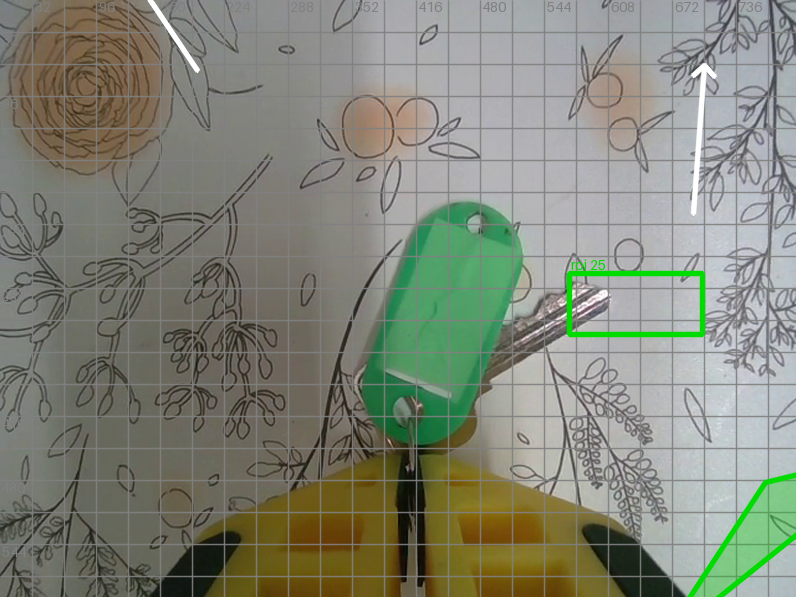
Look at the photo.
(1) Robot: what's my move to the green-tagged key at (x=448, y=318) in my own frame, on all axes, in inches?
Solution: 0.3 inches to the right, 1.1 inches up and 0.5 inches forward in the hand's frame.
